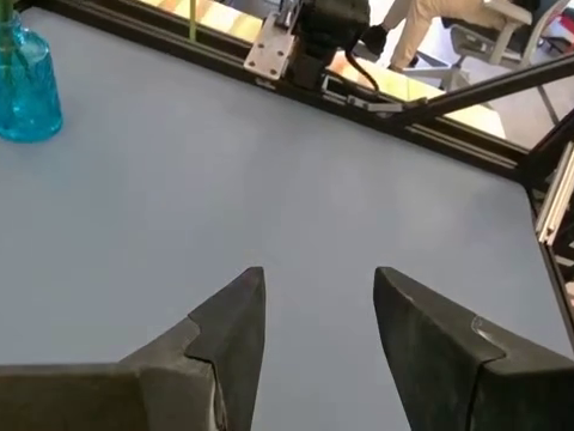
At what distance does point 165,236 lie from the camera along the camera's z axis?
356mm

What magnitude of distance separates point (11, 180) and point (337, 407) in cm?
34.4

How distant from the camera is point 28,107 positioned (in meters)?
0.355

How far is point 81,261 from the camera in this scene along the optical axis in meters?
0.318

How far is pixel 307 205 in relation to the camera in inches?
16.98

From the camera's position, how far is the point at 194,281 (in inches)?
13.23

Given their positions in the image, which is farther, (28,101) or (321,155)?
(321,155)

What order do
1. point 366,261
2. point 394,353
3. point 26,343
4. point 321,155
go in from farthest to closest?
point 321,155 > point 366,261 > point 26,343 > point 394,353

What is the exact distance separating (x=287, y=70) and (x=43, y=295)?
1.318 feet

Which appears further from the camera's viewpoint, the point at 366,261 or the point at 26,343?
the point at 366,261

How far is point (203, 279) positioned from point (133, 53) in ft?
1.117

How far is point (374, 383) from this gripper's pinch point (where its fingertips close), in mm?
257

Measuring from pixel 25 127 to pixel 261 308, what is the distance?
1.250 ft

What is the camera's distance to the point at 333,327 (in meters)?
0.348

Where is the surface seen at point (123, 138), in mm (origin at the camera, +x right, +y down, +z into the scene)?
(-175, -83, 414)

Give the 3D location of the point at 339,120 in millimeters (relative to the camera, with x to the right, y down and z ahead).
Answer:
(73, -134, 548)

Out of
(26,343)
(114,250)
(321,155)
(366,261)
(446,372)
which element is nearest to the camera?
(446,372)

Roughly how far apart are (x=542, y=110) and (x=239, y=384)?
11.520ft

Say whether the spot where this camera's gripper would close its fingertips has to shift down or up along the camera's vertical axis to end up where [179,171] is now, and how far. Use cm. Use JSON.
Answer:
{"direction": "up", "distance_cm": 6.6}

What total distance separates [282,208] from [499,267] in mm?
268

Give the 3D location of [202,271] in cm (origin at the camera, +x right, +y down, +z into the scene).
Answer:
(-7.5, 5.0, 34.5)

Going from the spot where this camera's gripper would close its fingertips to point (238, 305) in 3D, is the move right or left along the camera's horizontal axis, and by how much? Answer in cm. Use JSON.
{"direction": "left", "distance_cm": 2.0}

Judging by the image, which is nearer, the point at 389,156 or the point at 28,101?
the point at 28,101

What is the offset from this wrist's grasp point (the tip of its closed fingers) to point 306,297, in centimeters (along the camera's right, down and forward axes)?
(0.9, 5.6, 25.0)

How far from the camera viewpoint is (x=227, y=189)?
1.353ft

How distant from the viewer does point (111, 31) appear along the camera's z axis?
20.33 inches

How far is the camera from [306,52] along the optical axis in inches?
19.85
